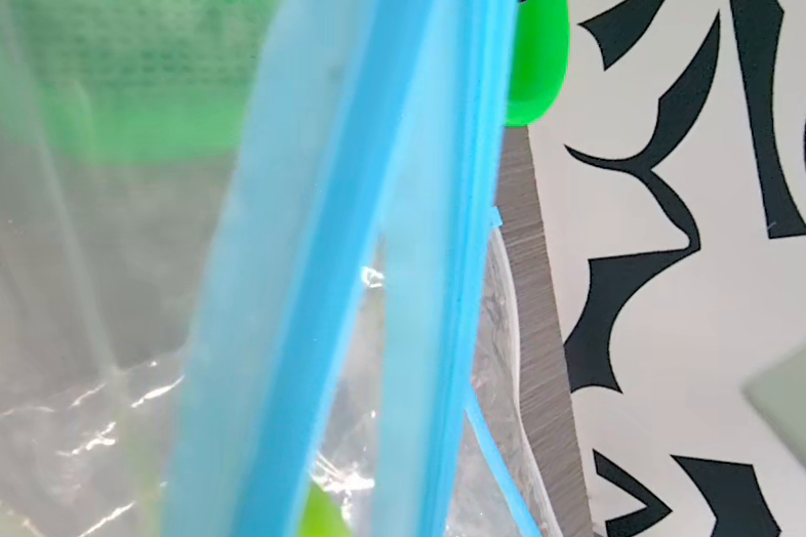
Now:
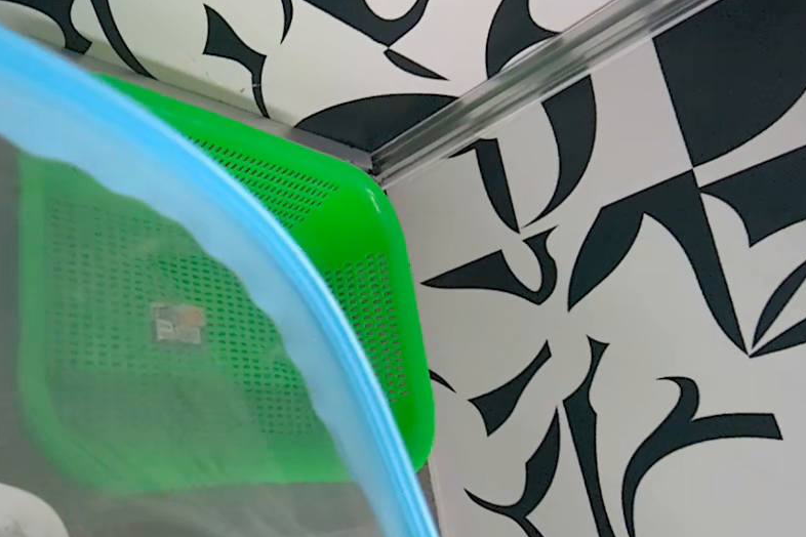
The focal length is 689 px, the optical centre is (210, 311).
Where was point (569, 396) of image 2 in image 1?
out of view
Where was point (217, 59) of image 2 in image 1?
out of view
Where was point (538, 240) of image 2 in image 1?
out of view
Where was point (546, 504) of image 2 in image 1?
[682, 150]
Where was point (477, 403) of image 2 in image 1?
[593, 26]
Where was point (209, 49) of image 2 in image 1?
out of view
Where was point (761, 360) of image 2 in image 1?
out of view
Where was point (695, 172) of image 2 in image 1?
out of view
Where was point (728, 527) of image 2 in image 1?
out of view
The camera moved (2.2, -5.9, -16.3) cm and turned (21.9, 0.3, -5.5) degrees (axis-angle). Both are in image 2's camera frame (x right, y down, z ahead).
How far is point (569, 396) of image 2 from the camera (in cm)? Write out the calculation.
Match in image 1: out of view, so can't triangulate
Depth ≈ 67.6 cm
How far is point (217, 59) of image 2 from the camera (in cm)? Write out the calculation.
Match in image 1: out of view, so can't triangulate
Depth ≈ 63.1 cm
